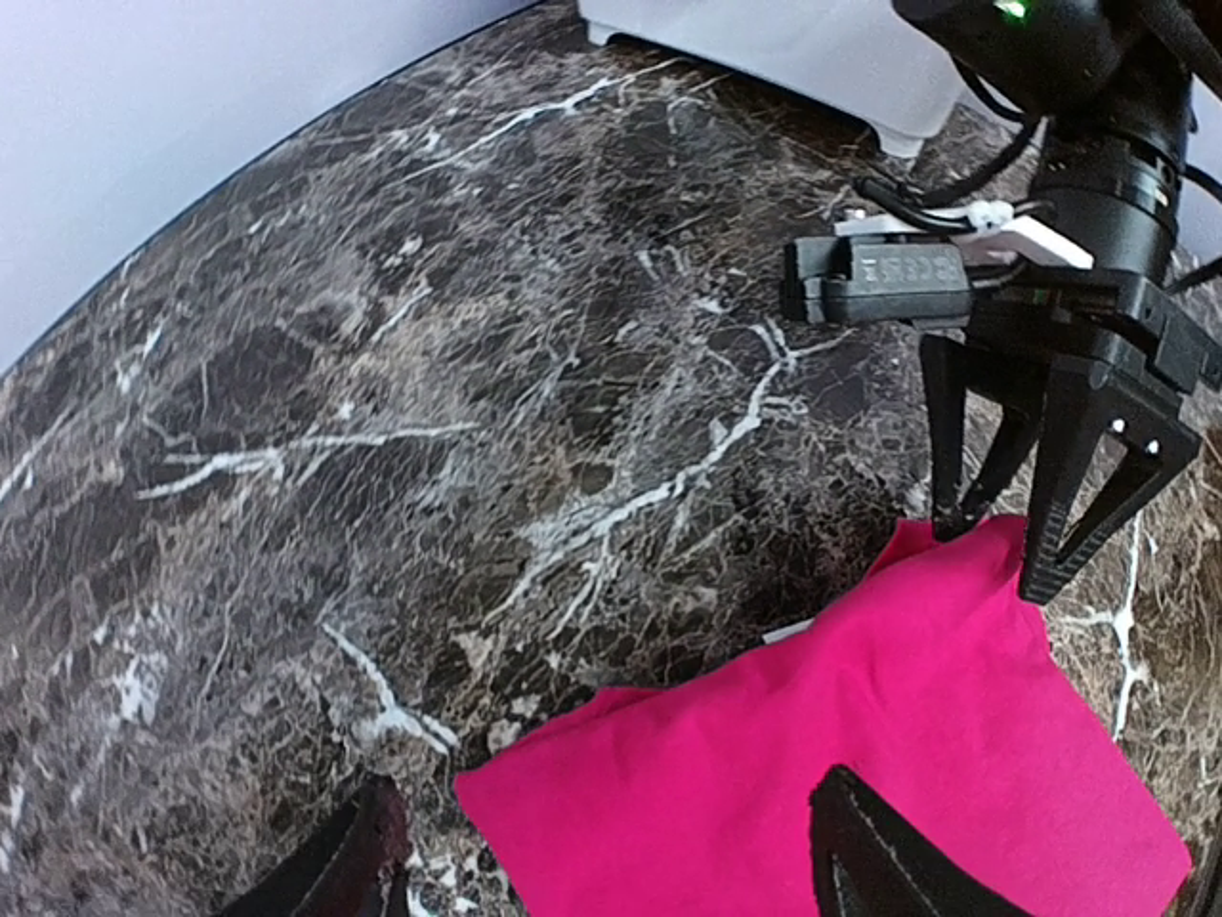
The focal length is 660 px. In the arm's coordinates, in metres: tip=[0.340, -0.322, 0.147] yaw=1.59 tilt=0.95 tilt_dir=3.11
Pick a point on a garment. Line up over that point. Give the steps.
Garment: pixel (659, 803)
Spot straight below the gripper: (586, 809)
Error right in the image ≈ 0.022 m
Error up in the image ≈ 0.002 m
Image right, in the arm's axes = (cos(yaw), sin(yaw)) = (cos(1.59), sin(1.59)) = (-0.019, 1.000)
Image up, in the arm's axes = (-sin(yaw), cos(yaw)) = (-1.000, -0.019)
Move = error right · image right + error up · image up = 0.022 · (-0.019, 1.000) + 0.002 · (-1.000, -0.019) = (-0.002, 0.022) m
New position = tip + move = (0.340, -0.322) + (-0.002, 0.022) = (0.338, -0.300) m
Distance to move = √((-0.002)² + 0.022²) = 0.022 m
Lined up before the move (within 0.02 m)? 0.022 ≥ 0.02, so no
